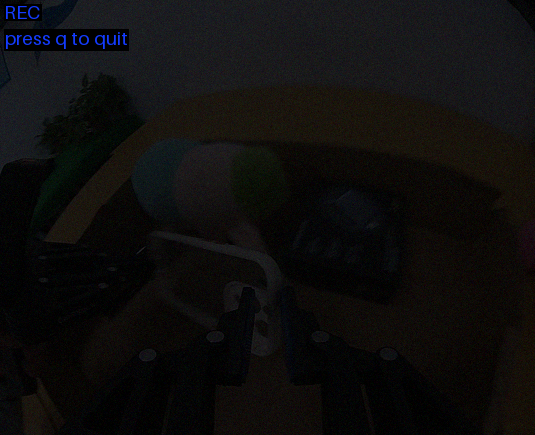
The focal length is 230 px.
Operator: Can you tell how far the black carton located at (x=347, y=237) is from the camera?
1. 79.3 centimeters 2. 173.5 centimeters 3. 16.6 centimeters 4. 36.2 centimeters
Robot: 3
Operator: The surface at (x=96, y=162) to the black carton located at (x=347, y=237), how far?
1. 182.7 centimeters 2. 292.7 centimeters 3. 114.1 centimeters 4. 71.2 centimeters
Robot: 3
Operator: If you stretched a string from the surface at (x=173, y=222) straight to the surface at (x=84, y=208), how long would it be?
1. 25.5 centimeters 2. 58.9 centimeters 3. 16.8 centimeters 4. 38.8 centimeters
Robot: 4
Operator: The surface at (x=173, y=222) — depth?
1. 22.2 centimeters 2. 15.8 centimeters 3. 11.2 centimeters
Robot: 1
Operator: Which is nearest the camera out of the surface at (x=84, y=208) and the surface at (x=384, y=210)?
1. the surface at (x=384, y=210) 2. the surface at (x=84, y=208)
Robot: 1
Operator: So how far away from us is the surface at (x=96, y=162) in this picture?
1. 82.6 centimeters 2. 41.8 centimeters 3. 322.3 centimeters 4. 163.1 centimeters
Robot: 1
